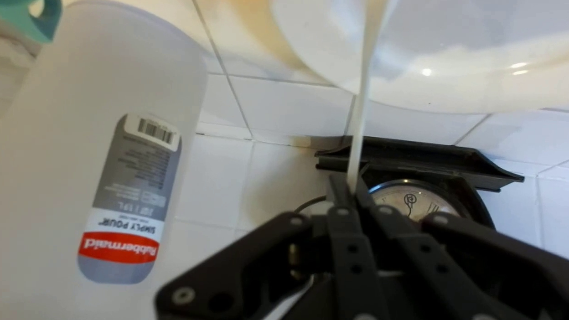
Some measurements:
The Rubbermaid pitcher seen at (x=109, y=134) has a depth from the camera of 20 centimetres.
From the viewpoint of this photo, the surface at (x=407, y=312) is 8 centimetres away.
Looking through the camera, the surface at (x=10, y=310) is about 17 centimetres away.
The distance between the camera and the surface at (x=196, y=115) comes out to 26 centimetres.
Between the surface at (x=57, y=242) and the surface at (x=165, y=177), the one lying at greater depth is the surface at (x=165, y=177).
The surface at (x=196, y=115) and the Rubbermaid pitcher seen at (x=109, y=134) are 7 centimetres apart.
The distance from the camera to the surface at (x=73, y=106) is 20 centimetres.
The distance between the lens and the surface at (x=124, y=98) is 21 centimetres.
